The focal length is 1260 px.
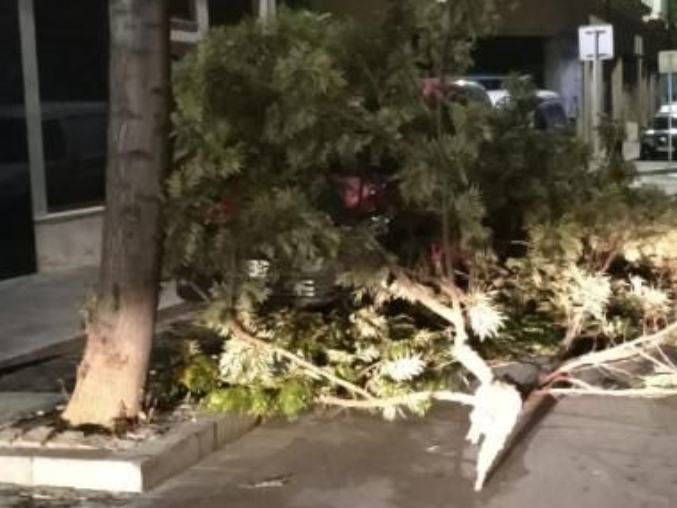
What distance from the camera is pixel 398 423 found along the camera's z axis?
7379 mm

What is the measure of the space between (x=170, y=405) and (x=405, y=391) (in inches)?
54.4

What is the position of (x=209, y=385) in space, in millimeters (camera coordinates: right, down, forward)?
(-760, 787, 7632)

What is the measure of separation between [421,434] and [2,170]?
23.7 ft

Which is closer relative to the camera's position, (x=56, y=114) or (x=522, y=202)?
(x=522, y=202)

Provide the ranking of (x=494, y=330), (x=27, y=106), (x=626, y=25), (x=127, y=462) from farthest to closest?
(x=626, y=25)
(x=27, y=106)
(x=494, y=330)
(x=127, y=462)

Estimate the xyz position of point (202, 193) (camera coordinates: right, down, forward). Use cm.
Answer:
(-77, -35, 736)

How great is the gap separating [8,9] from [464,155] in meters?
7.19

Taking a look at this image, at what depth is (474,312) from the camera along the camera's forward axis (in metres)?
7.41

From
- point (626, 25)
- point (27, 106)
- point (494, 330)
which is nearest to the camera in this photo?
point (494, 330)

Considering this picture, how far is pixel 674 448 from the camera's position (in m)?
6.57

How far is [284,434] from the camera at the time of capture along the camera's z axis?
7.32m

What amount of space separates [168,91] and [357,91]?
1275mm

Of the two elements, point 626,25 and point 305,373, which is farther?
point 626,25

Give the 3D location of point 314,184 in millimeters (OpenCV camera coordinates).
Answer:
(-135, -413, 7521)

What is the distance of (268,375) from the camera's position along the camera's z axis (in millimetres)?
7428

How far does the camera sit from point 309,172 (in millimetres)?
7529

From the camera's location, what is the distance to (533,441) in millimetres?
6850

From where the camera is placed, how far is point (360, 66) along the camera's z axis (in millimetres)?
7697

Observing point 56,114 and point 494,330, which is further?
point 56,114

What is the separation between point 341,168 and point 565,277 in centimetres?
157

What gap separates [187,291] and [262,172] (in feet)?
4.28

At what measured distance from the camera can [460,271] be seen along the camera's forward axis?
26.3 feet
